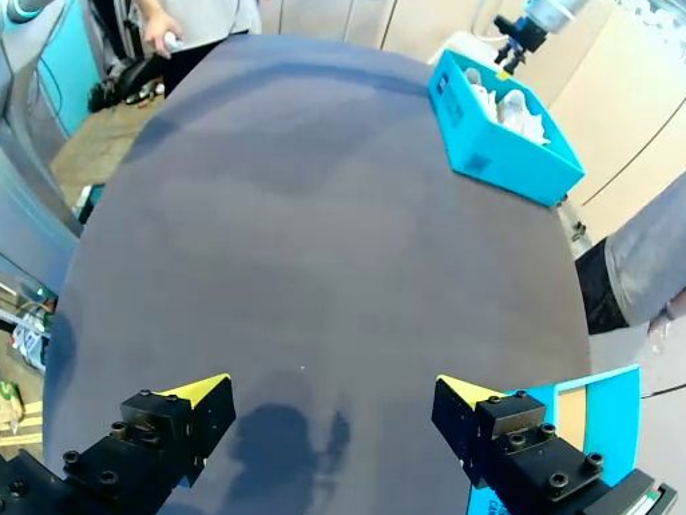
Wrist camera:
Looking at this photo, what's the depth of point 304,252? Tell me briefly.
Answer: Roughly 37 centimeters from the viewpoint.
how far away is point 314,47 from point 508,375
Tell me briefly.
Answer: About 96 centimeters.
What distance is point 345,427 from the camera at? Answer in a sentence.
Answer: Its depth is about 28 centimeters.
Does point 300,220 or point 432,450 sit farther from the camera? Answer in a sentence.
Answer: Point 300,220 is deeper.
